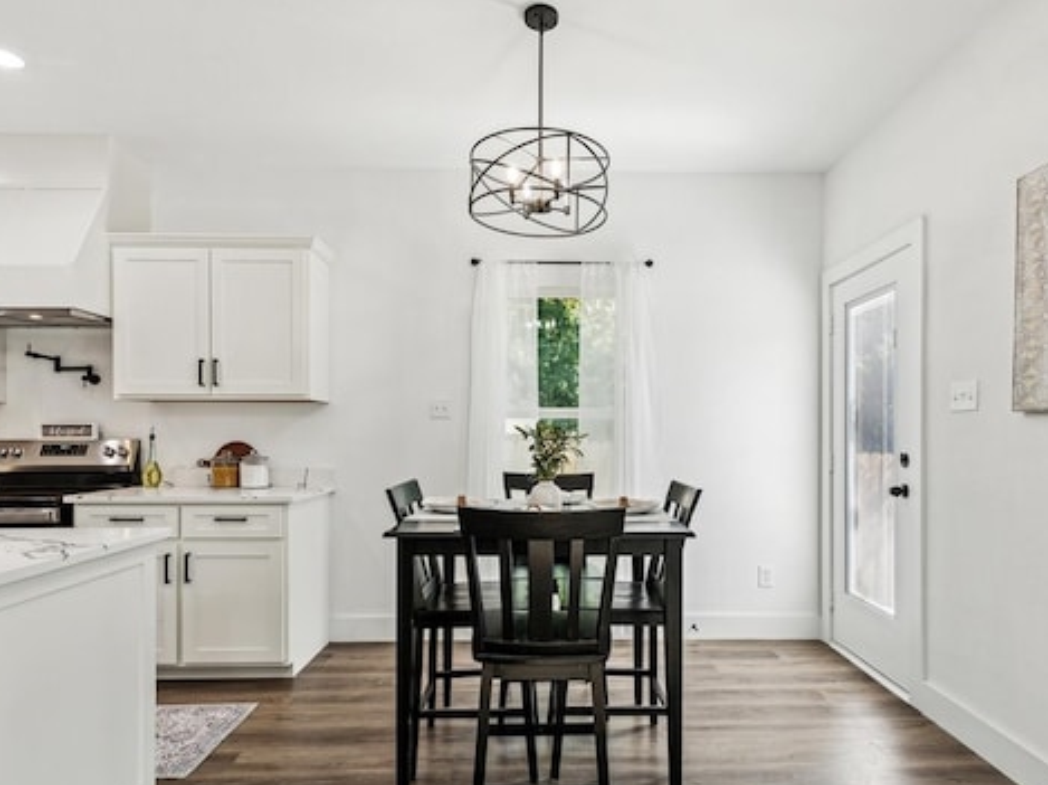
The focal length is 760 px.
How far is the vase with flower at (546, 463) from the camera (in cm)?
267.2
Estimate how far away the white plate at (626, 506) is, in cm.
285.0
